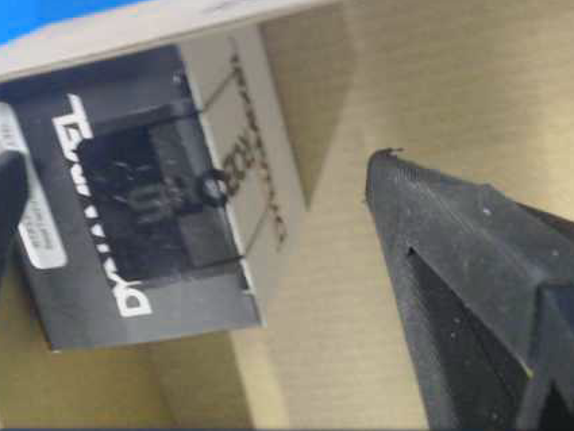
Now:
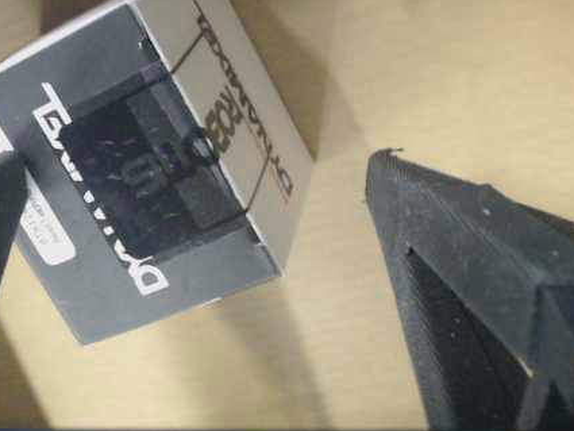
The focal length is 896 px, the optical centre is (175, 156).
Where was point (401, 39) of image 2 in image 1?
out of view
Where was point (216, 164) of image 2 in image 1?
moved
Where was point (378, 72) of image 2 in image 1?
out of view
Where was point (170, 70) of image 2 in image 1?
moved
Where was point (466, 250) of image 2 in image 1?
on the gripper
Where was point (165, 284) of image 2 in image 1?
moved
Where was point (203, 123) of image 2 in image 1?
moved
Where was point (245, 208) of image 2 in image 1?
moved
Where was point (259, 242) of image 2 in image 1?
moved
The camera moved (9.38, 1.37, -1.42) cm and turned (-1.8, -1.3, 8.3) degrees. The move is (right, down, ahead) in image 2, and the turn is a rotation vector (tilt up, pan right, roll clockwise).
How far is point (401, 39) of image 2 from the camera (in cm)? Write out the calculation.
Same point in image 1: out of view, so can't triangulate
Estimated depth ≈ 18.8 cm
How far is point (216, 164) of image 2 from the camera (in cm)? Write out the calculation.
Same point in image 1: it moved, so can't triangulate
Estimated depth ≈ 14.9 cm
